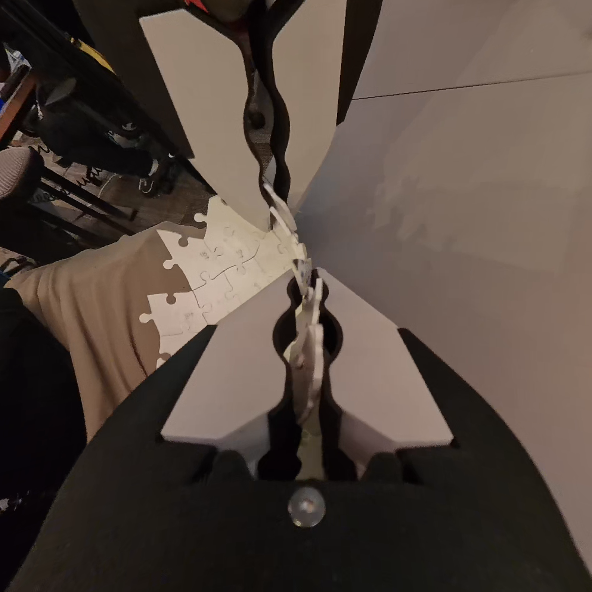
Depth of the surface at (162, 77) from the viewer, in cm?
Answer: 9.6
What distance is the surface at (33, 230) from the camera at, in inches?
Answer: 17.6
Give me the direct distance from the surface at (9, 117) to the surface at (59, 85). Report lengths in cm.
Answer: 34.7
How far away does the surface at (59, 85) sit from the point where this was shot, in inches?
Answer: 45.4
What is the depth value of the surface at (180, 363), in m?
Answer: 0.082
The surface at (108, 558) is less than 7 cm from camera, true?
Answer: Yep
